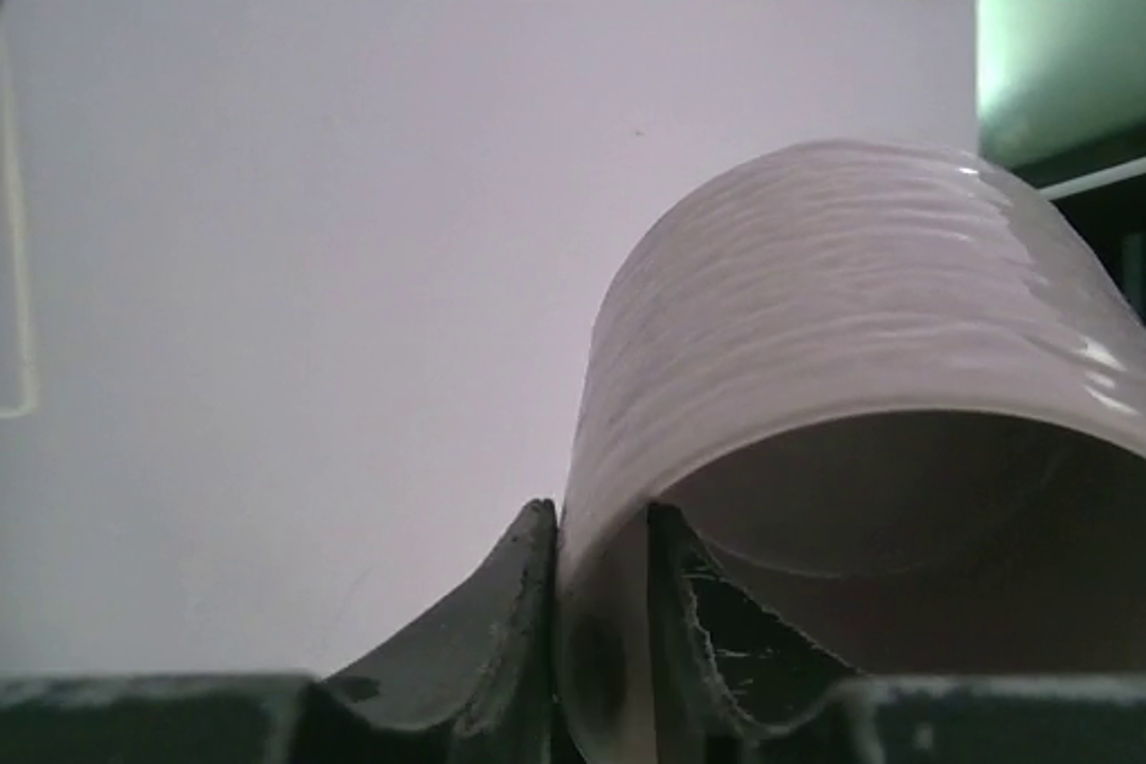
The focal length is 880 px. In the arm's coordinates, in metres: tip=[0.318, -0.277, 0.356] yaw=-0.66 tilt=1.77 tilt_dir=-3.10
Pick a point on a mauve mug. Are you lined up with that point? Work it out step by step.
Mauve mug: at (866, 358)
Going straight down, the gripper lands at: (602, 526)
Offset right in the image ~ 0.054 m
Offset up in the image ~ -0.034 m, ignoring height (the point only appears above the landing spot because of the viewpoint)
Image right, in the arm's axes = (cos(yaw), sin(yaw)) = (cos(-0.66), sin(-0.66)) = (0.790, -0.613)
Image up, in the arm's axes = (-sin(yaw), cos(yaw)) = (0.613, 0.790)
Move = offset right * image right + offset up * image up = 0.054 * (0.790, -0.613) + (-0.034) * (0.613, 0.790) = (0.022, -0.060) m
Target = tip + move = (0.318, -0.277) + (0.022, -0.060) = (0.340, -0.337) m
Distance to move = sqrt(0.022**2 + (-0.060)**2) = 0.064 m
Lined up (within 0.02 m)? 0.064 >= 0.02, so no
